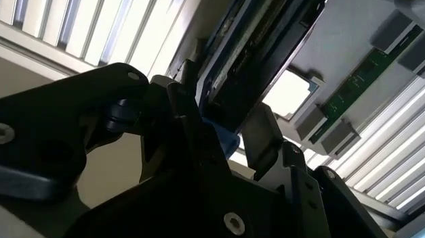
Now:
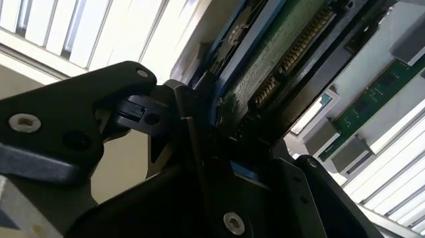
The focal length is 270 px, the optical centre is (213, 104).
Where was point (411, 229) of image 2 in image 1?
[387, 204]
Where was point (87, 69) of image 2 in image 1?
[83, 59]
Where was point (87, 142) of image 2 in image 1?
on the gripper
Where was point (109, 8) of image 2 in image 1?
[103, 0]
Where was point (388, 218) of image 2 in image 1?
[366, 194]
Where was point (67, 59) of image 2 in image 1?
[63, 50]
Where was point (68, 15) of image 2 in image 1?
[63, 7]
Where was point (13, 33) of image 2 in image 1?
[11, 25]
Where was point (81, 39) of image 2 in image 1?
[76, 30]
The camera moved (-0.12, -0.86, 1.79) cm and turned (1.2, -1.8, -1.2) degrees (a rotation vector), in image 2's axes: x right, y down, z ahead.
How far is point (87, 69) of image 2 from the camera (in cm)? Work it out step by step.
Match in image 1: (83, 59)
Lens distortion: small
With the camera's turn undone = (83, 59) rotated by (-1.2, 1.8, 1.2) degrees = (95, 63)
Parallax in x = 95 − 87 = 8 px, too small to triangulate
Estimated depth ≈ 25.6 cm
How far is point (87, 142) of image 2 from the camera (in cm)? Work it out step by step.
Match in image 1: it moves with the camera, so can't triangulate
Estimated depth ≈ 7.1 cm
